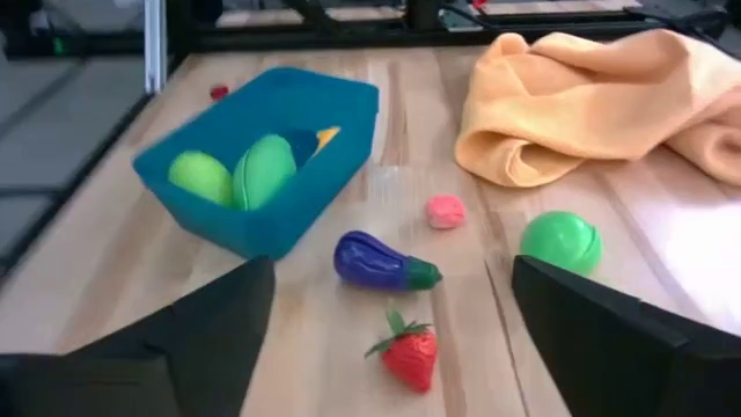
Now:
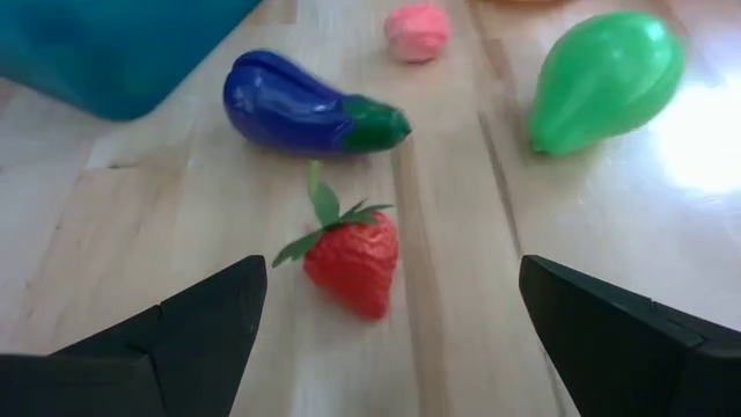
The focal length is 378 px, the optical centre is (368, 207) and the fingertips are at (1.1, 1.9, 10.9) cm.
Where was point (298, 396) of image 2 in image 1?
out of view
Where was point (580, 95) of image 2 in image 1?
[544, 257]
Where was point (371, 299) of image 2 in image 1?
[420, 380]
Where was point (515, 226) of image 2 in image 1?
[509, 340]
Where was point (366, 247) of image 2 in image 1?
[419, 348]
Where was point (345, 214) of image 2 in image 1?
[406, 328]
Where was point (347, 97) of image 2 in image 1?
[406, 259]
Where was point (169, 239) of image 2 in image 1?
[299, 340]
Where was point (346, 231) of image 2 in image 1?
[408, 338]
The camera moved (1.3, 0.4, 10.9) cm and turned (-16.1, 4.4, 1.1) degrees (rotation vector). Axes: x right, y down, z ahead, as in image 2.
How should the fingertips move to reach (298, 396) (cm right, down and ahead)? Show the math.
In image 1: out of view, so can't triangulate
Depth: about 11.8 cm
Right of the camera = (x - centre x) * depth / focal length = (298 - 368) * 11.8 / 378 = -2.2 cm
Down from the camera = (y - centre y) * depth / focal length = (396 - 207) * 11.8 / 378 = 5.9 cm
From the fingertips = (right, down, depth) - fingertips = (-2.2, 5.9, 11.8) - (1.1, 1.9, 10.9) = (-3.3, 4.0, 0.9) cm
Between the fingers? no
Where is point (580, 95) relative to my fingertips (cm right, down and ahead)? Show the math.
In image 1: (544, 257)
Lens distortion: small
Corrected for the turn = (544, 257) rotated by (16.1, -4.4, -1.1) degrees = (510, 147)
Shift in x = 510 - 580 = -70 px
Pixels from centre = 510 - 368 = 142 px
Depth = (focal length * move right - pixels from centre * move ahead) / shift = (378 * 1.3 - 142 * 10.9) / (-70) = (491.4 - 1547.8) / (-70) = -1056.4 / (-70) = 15.1 cm
Right of the camera = (x - centre x) * depth / focal length = (580 - 368) * 15.1 / 378 = 8.5 cm
Down from the camera = (y - centre y) * depth / focal length = (95 - 207) * 15.1 / 378 = -4.5 cm
From the fingertips = (right, down, depth) - fingertips = (8.5, -4.5, 15.1) - (1.1, 1.9, 10.9) = (7.4, -6.4, 4.2) cm
Between the fingers? no
